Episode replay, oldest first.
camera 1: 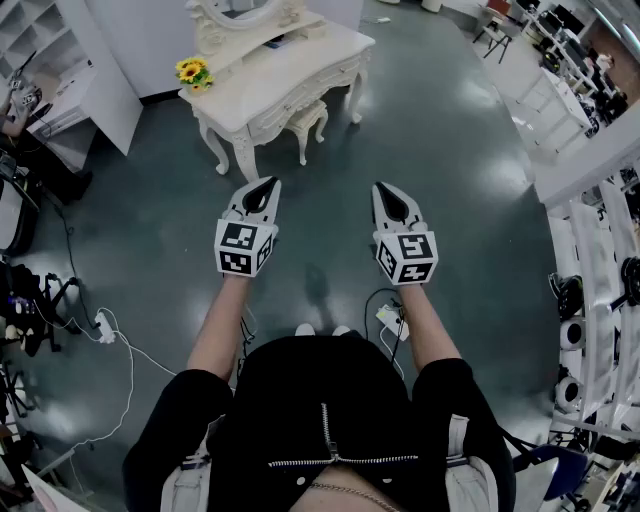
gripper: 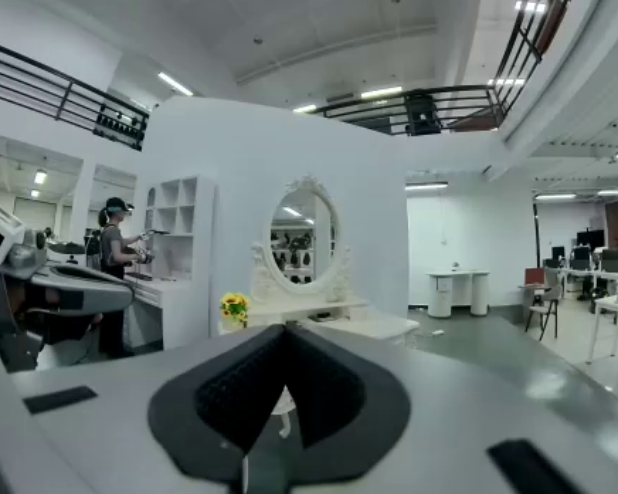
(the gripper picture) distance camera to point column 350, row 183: 1.66 meters
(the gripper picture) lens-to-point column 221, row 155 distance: 2.13 meters
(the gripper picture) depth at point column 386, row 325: 1.16 meters
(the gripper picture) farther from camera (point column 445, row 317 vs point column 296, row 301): point column 445, row 317
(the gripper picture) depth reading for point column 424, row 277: 3.88 meters
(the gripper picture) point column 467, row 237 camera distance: 3.61 meters
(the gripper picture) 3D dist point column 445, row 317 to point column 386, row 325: 3.21 meters
